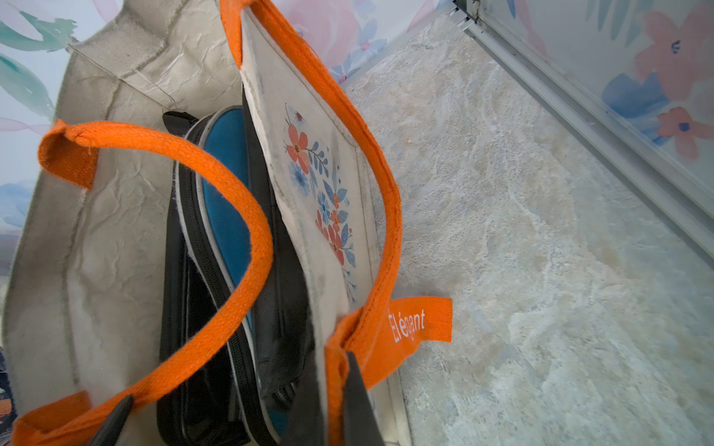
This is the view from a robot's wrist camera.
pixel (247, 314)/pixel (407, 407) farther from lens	Pixel (407, 407)
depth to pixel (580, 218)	0.245 metres
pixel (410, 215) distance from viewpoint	0.319 metres
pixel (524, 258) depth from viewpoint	0.253 metres
